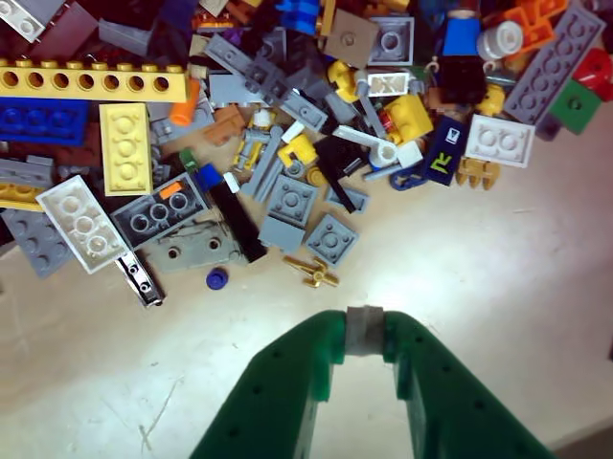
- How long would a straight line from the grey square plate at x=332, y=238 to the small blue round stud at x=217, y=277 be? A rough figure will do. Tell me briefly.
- I get 2 inches.
